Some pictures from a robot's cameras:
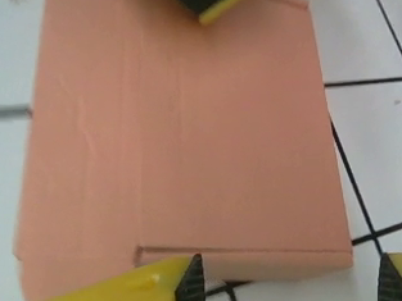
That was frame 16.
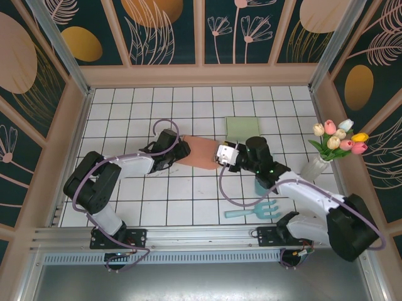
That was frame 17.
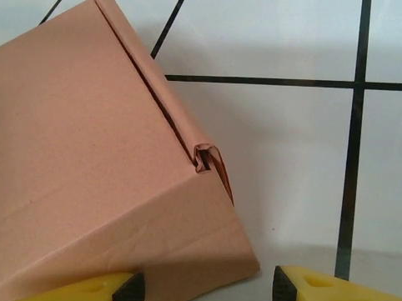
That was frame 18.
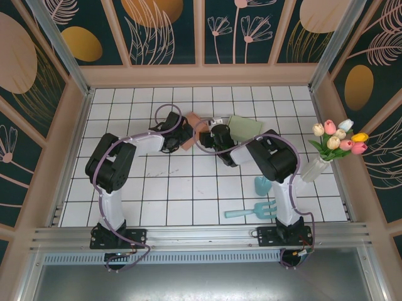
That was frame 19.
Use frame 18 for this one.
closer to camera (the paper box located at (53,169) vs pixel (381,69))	The paper box located at (53,169)
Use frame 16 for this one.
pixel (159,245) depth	19.3 centimeters
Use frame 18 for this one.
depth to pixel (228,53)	16.2 centimeters
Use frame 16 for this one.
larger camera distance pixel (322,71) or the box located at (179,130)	Pixel (322,71)
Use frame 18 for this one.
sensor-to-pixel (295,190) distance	11.4 centimeters
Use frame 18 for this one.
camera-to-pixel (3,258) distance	7.7 centimeters
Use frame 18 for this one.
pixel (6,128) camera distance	10.6 centimeters
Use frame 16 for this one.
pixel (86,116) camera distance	19.7 centimeters
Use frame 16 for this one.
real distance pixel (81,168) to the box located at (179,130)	4.4 centimeters
